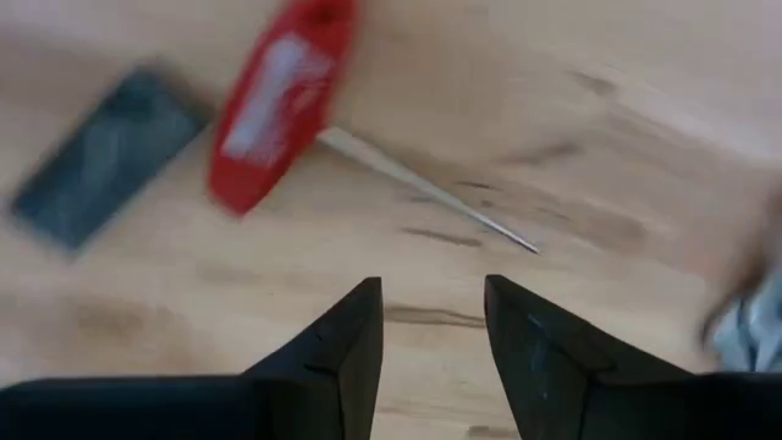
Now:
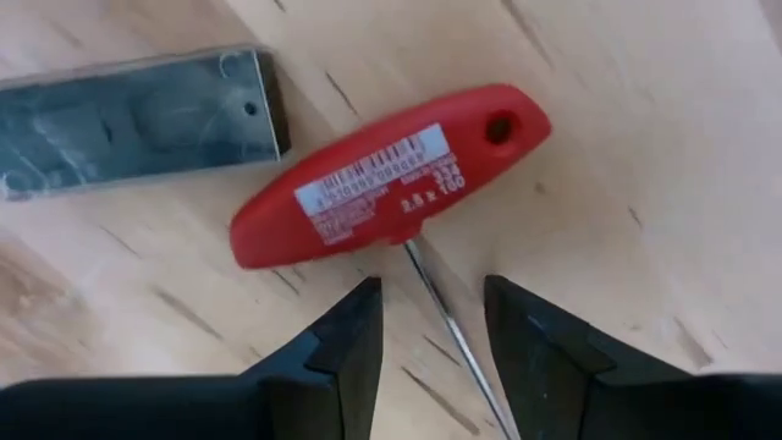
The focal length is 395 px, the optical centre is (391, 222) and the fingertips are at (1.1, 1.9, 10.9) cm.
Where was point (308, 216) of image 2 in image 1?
[241, 160]
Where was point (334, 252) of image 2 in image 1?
[283, 170]
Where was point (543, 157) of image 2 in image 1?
[382, 7]
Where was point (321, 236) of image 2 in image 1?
[259, 166]
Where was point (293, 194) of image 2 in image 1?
[221, 153]
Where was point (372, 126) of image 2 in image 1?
[249, 68]
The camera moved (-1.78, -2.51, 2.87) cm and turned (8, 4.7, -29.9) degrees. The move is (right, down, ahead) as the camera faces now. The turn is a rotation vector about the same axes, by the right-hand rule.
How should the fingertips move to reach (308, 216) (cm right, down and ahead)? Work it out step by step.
In image 1: (241, 160)
Lens distortion: small
With the camera's turn undone = (241, 160) rotated by (-8, -4.7, 29.9) degrees = (246, 137)
Parallax in y = 137 - 216 = -79 px
Pixels from centre = 137 - 222 = -85 px
Depth = (focal length * move down - pixels from centre * move ahead) / parallax = (395 * (-2.51) - (-85) * 2.87) / (-79) = (-991.45 - (-243.95)) / (-79) = -747.5 / (-79) = 9.5 cm
Right of the camera = (x - centre x) * depth / focal length = (308 - 391) * 9.5 / 395 = -2.0 cm
Down from the camera = (y - centre y) * depth / focal length = (216 - 222) * 9.5 / 395 = -0.1 cm
Offset = (right, down, depth) - fingertips = (-2.0, -0.1, 9.5) - (1.1, 1.9, 10.9) = (-3.1, -2.0, -1.4) cm
Is that point where the fingertips would close? no
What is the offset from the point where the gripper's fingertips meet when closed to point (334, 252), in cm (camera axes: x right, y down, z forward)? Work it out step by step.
In image 1: (283, 170)
Lens distortion: small
With the camera's turn undone = (283, 170) rotated by (-8, -4.7, 29.9) degrees = (278, 167)
Parallax in y = 167 - 252 = -85 px
Pixels from centre = 167 - 222 = -55 px
Depth = (focal length * move down - pixels from centre * move ahead) / parallax = (395 * (-2.51) - (-55) * 2.87) / (-85) = (-991.45 - (-157.85)) / (-85) = -833.6 / (-85) = 9.8 cm
Right of the camera = (x - centre x) * depth / focal length = (334 - 391) * 9.8 / 395 = -1.4 cm
Down from the camera = (y - centre y) * depth / focal length = (252 - 222) * 9.8 / 395 = 0.7 cm
Offset = (right, down, depth) - fingertips = (-1.4, 0.7, 9.8) - (1.1, 1.9, 10.9) = (-2.5, -1.2, -1.1) cm
Is that point where the fingertips would close? maybe
